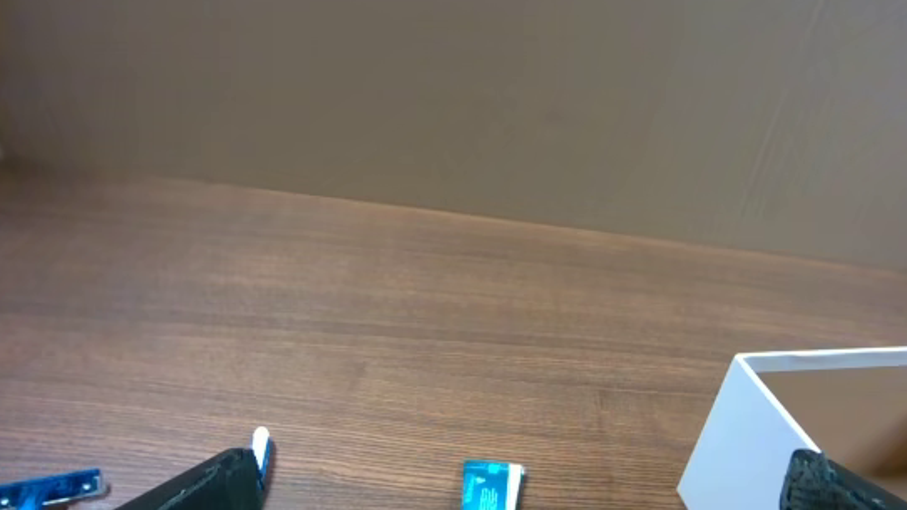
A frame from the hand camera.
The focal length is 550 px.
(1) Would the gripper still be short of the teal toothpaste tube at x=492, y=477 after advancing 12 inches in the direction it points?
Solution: Nope.
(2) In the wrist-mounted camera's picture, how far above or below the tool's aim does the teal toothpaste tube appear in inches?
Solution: Down by 6.0 inches.
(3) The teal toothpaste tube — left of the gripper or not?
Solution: Yep.
